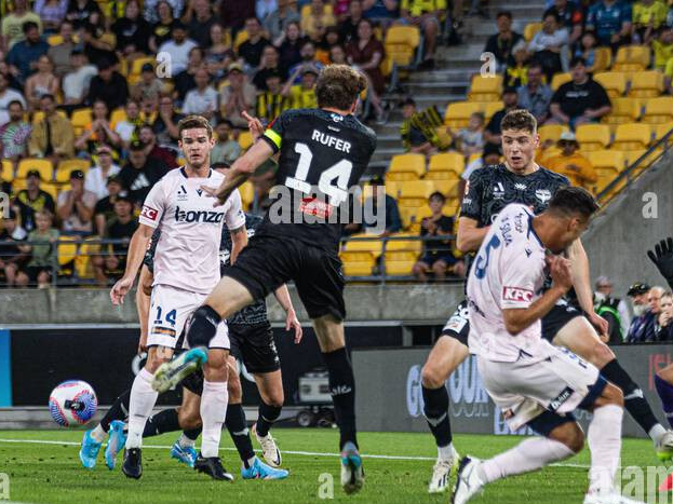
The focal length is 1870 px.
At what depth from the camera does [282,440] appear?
1918 cm

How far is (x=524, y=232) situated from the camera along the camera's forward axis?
9724 mm

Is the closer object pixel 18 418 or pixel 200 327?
pixel 200 327

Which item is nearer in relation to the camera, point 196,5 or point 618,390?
point 618,390

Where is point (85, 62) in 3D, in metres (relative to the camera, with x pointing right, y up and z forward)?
(-3.60, 2.73, 26.85)

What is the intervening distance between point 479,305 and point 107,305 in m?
14.7

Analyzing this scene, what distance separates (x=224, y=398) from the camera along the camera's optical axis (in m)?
12.6

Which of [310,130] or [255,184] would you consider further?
[255,184]

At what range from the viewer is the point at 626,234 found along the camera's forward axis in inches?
872

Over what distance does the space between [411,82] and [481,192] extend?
46.5 ft

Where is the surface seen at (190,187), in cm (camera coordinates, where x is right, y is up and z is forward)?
(-105, 47, 1347)

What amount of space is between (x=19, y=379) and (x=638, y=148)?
8258 mm

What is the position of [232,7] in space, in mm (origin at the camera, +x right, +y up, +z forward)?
(-1486, 3514, 26815)

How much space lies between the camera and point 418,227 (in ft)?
77.7

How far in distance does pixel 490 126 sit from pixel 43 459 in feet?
30.9

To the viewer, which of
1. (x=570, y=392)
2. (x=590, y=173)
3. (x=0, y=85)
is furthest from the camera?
(x=0, y=85)

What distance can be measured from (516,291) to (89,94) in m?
17.6

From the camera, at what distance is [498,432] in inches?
816

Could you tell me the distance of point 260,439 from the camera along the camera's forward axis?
14197 mm

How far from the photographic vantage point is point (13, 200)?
81.3 feet

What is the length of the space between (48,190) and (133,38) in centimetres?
311

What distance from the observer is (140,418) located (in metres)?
12.7

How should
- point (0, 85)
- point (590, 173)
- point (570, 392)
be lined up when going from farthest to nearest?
point (0, 85)
point (590, 173)
point (570, 392)
